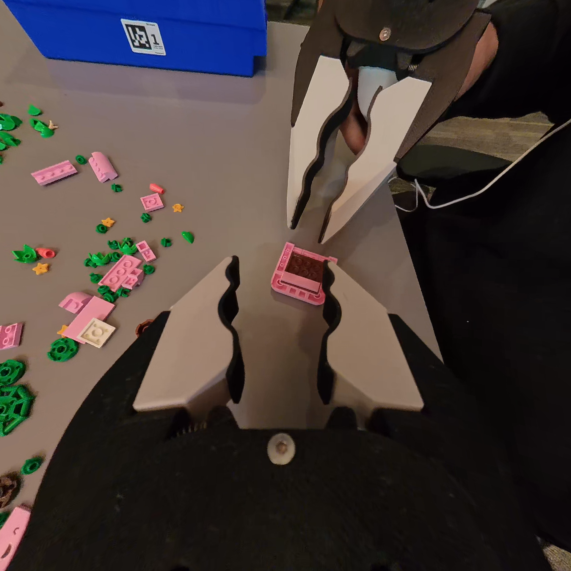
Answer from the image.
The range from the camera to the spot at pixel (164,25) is 28.2 centimeters.
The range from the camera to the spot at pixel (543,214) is 17.1 centimeters.
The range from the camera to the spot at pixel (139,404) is 6.2 centimeters.
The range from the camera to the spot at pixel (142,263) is 20.1 centimeters.
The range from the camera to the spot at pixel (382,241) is 23.9 centimeters.
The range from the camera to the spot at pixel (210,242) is 21.8 centimeters.
